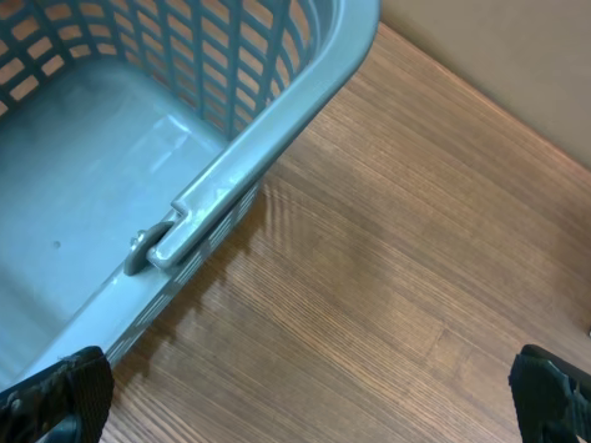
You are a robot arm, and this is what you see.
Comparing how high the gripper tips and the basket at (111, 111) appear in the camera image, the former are lower.
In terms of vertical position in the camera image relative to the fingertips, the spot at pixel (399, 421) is further down.
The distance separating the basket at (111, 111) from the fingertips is 39.8 centimeters.
